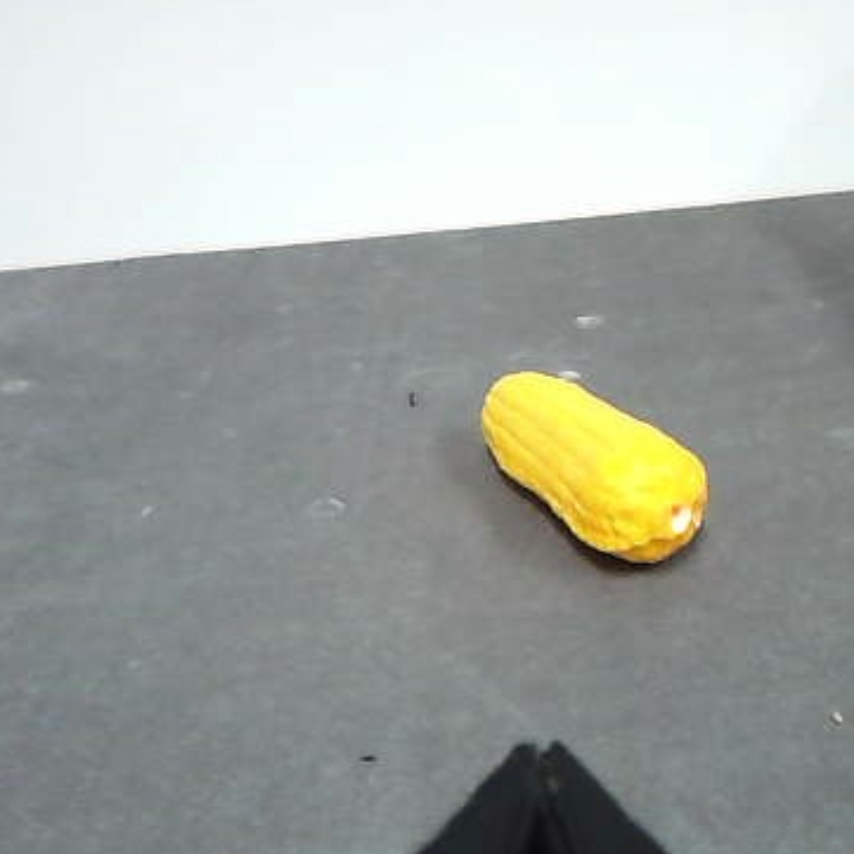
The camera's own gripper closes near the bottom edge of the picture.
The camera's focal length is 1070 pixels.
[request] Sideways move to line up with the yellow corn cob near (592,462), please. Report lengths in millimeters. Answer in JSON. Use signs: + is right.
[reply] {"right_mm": 17}
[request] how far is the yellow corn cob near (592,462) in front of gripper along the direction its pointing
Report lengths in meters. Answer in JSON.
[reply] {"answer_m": 0.248}
